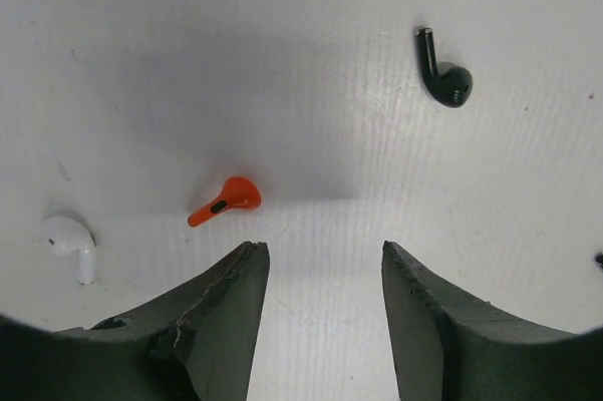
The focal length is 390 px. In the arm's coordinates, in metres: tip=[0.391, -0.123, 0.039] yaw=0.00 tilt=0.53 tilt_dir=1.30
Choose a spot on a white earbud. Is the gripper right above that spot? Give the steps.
White earbud: pixel (67, 237)
Where the gripper would land: (312, 220)
Error right in the image ≈ -0.101 m
Error up in the image ≈ 0.000 m
Image right, in the arm's axes = (cos(yaw), sin(yaw)) = (cos(0.00), sin(0.00)) = (1.000, 0.000)
Image up, in the arm's axes = (-sin(yaw), cos(yaw)) = (0.000, 1.000)
Move = error right * image right + error up * image up = -0.101 * (1.000, 0.000) + 0.000 * (0.000, 1.000) = (-0.101, 0.000) m
Goal = tip + move = (0.391, -0.123) + (-0.101, 0.000) = (0.290, -0.123) m
Length of the move = sqrt((-0.101)^2 + 0.000^2) = 0.101 m
Lined up (within 0.02 m)? 0.101 >= 0.02, so no
